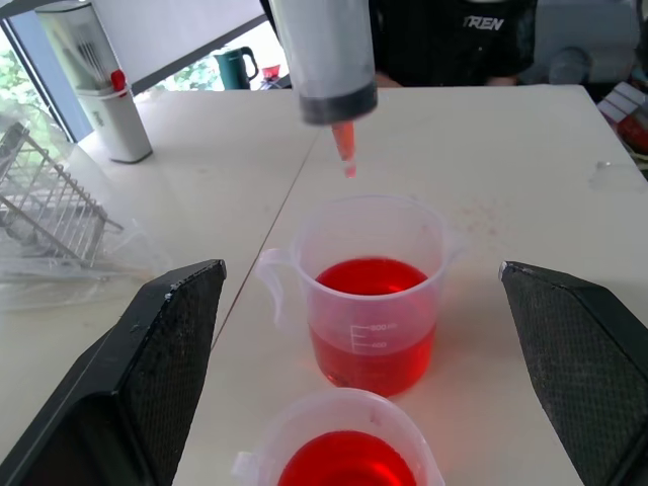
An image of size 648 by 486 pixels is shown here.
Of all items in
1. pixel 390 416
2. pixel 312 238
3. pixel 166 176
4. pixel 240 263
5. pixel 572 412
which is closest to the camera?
pixel 572 412

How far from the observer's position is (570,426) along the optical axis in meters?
0.074

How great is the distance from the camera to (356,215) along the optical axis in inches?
10.91

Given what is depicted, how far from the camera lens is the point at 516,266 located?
0.299ft

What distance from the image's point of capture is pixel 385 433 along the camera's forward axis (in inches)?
7.60

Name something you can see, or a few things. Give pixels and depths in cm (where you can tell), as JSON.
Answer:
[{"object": "larger cup", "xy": [374, 294]}, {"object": "syringe", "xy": [326, 56]}, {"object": "smaller cup", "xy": [349, 457], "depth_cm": 20.3}]

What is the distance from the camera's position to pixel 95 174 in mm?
357

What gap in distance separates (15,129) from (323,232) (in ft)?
0.790

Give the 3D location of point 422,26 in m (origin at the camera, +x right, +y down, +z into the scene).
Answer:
(0.218, -0.489, 0.885)

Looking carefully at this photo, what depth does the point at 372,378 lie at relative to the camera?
0.251m

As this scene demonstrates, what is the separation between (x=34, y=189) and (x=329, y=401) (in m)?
0.279

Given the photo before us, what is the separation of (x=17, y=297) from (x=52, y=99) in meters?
0.805

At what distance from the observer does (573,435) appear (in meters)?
0.073

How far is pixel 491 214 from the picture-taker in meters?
0.398

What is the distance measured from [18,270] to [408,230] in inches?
11.75

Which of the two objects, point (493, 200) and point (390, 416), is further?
point (493, 200)

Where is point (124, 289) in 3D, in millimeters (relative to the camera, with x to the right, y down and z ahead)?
(-182, 40, 360)

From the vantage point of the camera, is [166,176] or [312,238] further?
[166,176]
